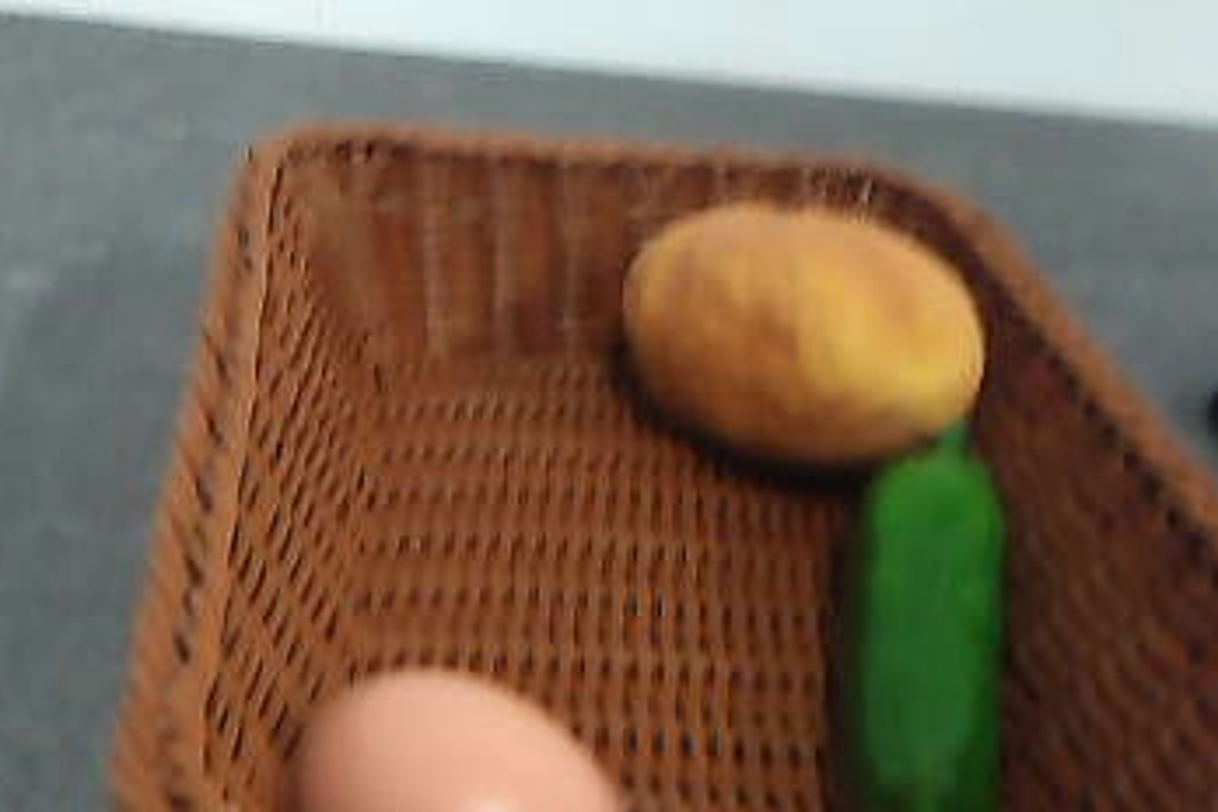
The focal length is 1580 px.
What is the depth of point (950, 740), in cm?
27.6
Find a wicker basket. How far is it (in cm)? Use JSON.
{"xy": [225, 572], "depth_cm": 25.7}
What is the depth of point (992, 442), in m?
0.353
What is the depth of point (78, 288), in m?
0.479
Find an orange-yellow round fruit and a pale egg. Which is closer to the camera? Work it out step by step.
Orange-yellow round fruit: pixel (806, 330), depth ≈ 35.1 cm
Pale egg: pixel (463, 782), depth ≈ 23.6 cm
Compare the depths: 23.6 < 35.1
Closer to the camera: pale egg
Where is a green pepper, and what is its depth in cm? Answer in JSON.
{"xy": [922, 642], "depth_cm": 29.7}
